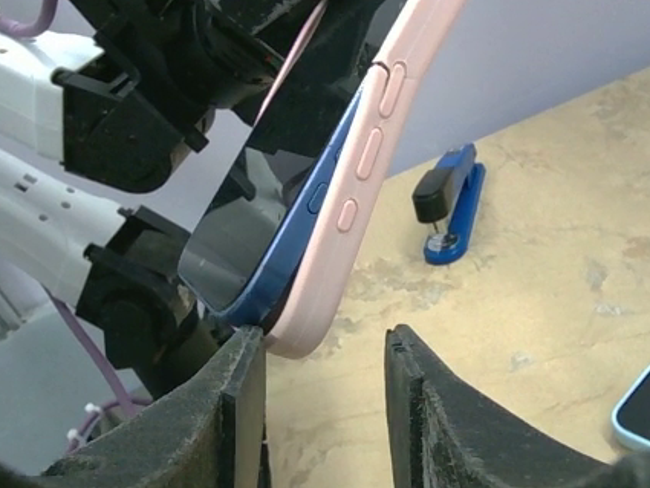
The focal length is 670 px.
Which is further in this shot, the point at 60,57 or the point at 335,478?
the point at 335,478

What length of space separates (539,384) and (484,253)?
6.20 inches

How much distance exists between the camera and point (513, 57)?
0.718 meters

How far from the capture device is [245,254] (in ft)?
0.519

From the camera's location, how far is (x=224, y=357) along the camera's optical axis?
120 millimetres

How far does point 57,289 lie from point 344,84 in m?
0.335

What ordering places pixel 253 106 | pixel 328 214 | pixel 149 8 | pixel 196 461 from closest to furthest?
pixel 196 461 → pixel 328 214 → pixel 149 8 → pixel 253 106

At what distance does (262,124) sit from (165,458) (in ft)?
0.444

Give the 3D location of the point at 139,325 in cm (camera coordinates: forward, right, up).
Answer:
(42.8, -11.9, -5.2)

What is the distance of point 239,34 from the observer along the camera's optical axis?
0.240 m

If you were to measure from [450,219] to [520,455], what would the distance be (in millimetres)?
513

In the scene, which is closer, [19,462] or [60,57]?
[60,57]

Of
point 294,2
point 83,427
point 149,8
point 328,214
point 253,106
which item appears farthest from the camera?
point 83,427

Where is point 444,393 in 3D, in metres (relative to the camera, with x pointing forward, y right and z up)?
(0.099, 0.018, -0.023)

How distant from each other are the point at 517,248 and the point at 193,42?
0.316 m

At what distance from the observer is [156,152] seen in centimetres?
37.0

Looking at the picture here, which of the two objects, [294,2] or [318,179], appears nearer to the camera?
[318,179]

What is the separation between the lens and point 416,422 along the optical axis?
0.094m

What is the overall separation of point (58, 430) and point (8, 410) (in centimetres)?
9.2

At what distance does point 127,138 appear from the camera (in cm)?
36.6

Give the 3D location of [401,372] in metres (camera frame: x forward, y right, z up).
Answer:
(0.112, 0.013, -0.022)

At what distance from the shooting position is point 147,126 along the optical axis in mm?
361

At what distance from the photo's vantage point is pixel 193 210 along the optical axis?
76.4 centimetres
